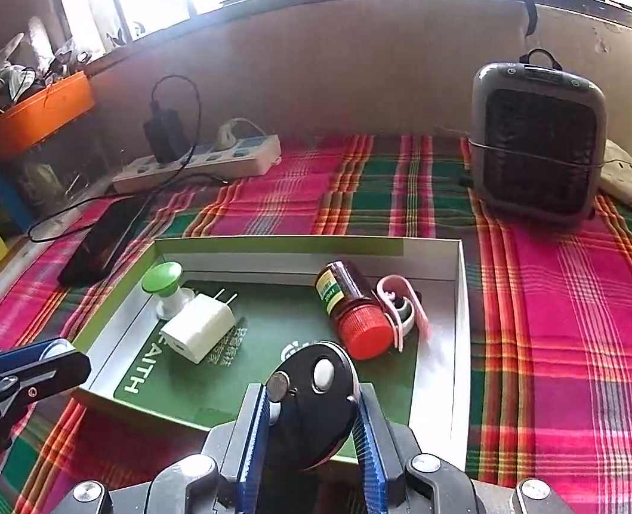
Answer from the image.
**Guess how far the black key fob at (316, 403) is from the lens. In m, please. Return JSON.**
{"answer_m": 0.103}

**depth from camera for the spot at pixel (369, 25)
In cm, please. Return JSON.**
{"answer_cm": 39.4}

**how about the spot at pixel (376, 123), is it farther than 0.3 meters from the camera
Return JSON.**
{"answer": true}

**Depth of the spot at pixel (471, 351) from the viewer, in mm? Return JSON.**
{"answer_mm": 199}

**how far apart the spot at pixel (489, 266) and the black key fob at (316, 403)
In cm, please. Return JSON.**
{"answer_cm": 20.2}

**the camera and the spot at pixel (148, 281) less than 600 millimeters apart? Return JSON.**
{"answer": true}

